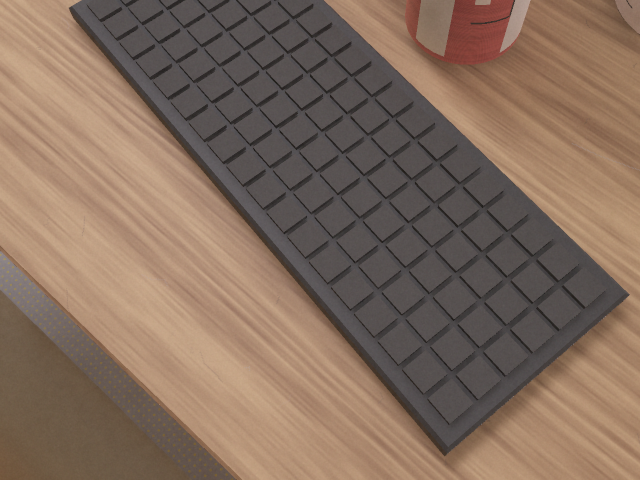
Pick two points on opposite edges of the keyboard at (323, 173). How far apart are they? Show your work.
Real size ≈ 13.0 cm
Endpoints: (256, 232), (418, 92)
Apparent size = √((418 - 256)² + (232 - 92)²) = 214 px
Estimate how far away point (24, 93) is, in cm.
48.0
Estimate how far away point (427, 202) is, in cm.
42.3
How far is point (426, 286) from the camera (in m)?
0.403
